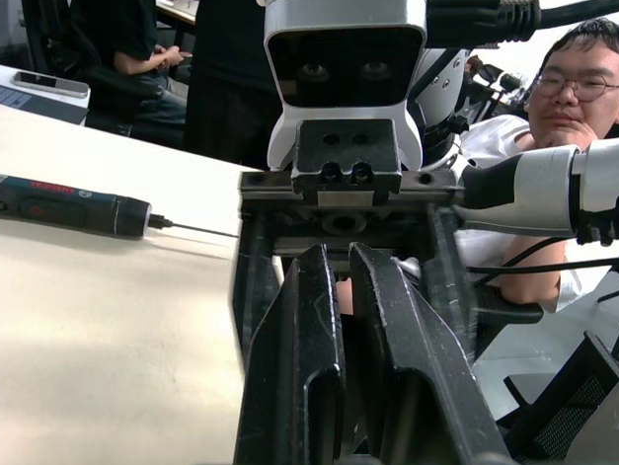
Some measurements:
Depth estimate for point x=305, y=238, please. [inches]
~5.7 inches

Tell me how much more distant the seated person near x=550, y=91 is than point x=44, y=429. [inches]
~23.0 inches

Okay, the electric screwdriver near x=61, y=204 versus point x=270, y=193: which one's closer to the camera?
point x=270, y=193

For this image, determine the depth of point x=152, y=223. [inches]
~15.4 inches

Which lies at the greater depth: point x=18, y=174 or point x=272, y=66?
point x=18, y=174

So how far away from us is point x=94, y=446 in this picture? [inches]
~9.0 inches

